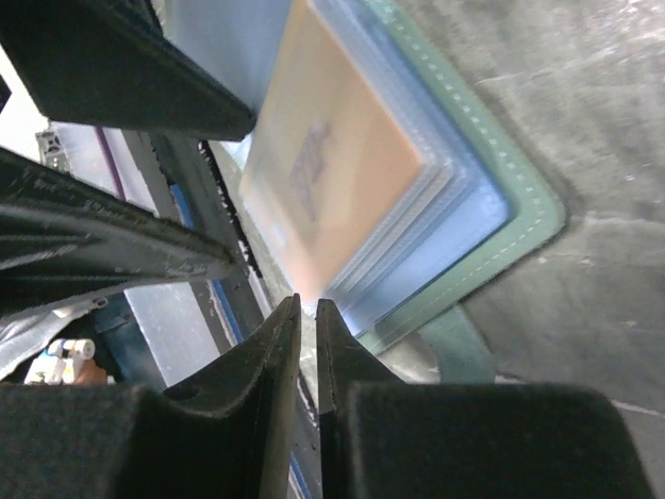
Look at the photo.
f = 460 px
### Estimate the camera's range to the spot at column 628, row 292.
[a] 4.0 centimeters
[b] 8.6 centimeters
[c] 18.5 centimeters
[b] 8.6 centimeters

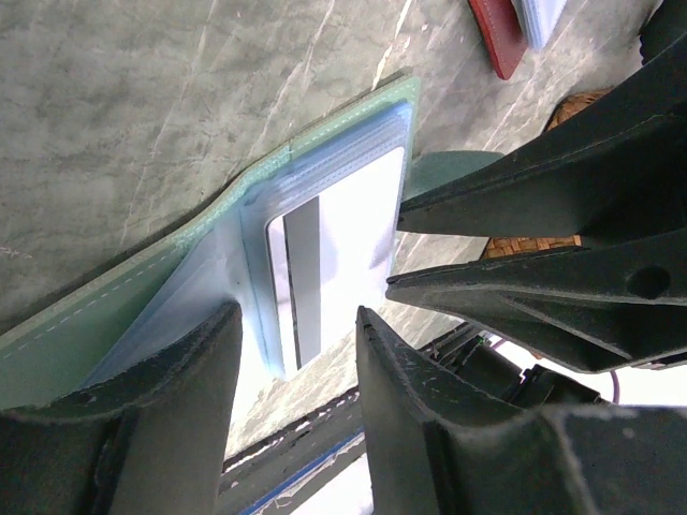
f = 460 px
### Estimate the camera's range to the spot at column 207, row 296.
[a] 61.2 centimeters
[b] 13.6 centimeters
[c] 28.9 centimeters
[b] 13.6 centimeters

